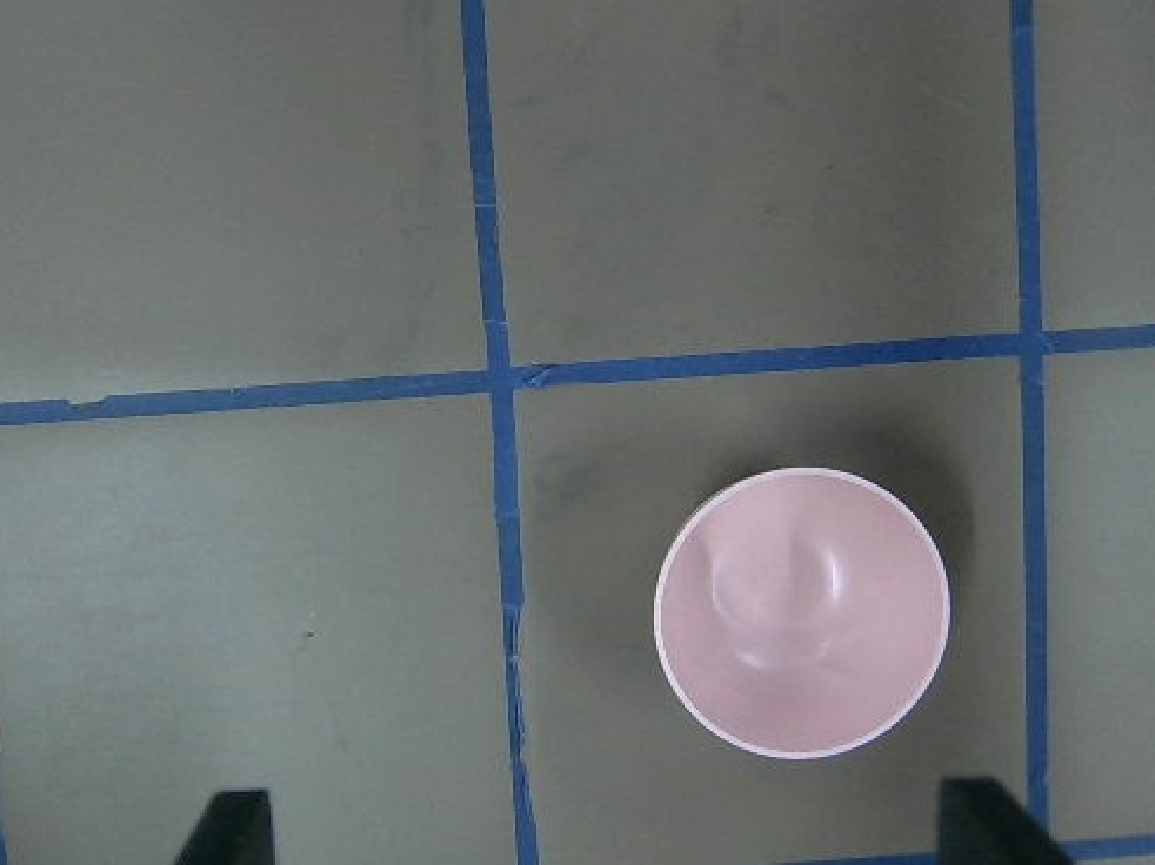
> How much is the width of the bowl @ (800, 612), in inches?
4.6
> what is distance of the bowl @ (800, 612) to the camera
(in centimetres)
48.0
